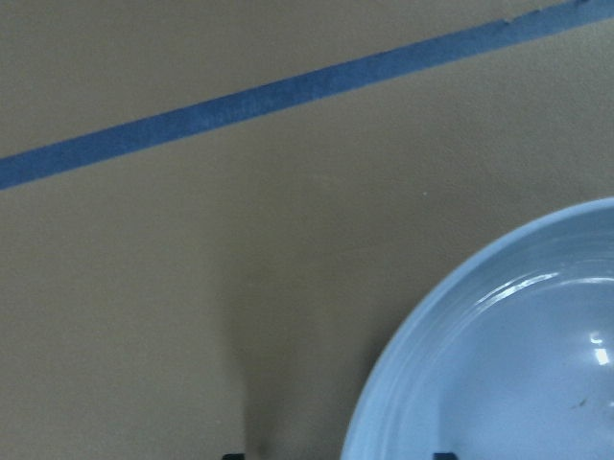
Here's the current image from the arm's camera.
Q1. How far is the spot at x=183, y=397 from me, looking through this camera?
A1. The camera is 0.157 m from the spot at x=183, y=397.

Q2. Report the depth value at the spot at x=406, y=69.
A2. 0.159 m from the camera.

Q3. For this image, is the spot at x=545, y=310 less than 0.068 m away from the camera?
A3. No.

Q4. Are the camera and the spot at x=180, y=270 separated by more than 0.11 m?
A4. Yes.

Q5. Depth of the spot at x=523, y=217 from the viewer?
A5. I'd say 0.164 m.

Q6. Distance from the spot at x=46, y=402 to the spot at x=183, y=397?
A6. Best guess: 0.046 m.

Q7. what depth is the spot at x=46, y=402 at
A7. Somewhere near 0.153 m.

